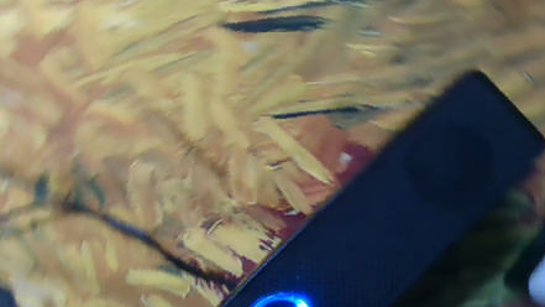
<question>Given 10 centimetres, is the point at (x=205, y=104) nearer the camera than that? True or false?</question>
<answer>false</answer>
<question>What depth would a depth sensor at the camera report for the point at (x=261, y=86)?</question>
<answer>about 32 centimetres</answer>
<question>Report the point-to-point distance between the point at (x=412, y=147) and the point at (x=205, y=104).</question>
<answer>about 12 centimetres</answer>
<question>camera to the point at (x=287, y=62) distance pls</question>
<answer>about 33 centimetres</answer>
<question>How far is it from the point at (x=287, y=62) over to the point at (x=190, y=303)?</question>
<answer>about 15 centimetres</answer>
